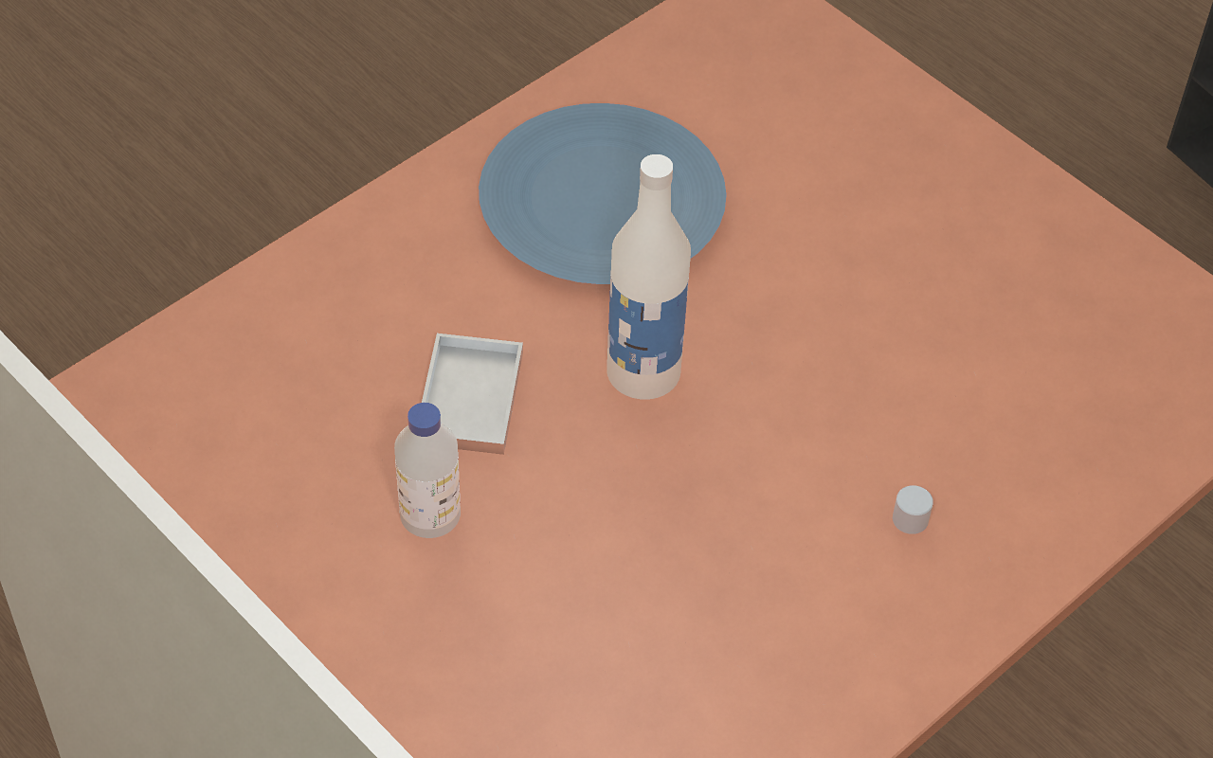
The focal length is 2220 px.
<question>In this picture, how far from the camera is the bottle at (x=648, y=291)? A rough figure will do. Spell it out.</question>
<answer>Two hundred twelve centimetres.</answer>
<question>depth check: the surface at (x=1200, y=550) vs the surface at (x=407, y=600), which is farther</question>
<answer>The surface at (x=1200, y=550).</answer>
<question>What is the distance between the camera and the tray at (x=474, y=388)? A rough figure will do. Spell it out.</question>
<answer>Two hundred twenty-five centimetres.</answer>
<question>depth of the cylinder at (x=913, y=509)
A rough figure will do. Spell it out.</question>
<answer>Two hundred thirteen centimetres.</answer>
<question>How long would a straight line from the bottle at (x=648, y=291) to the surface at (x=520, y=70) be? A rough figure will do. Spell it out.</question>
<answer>One hundred seventy centimetres.</answer>
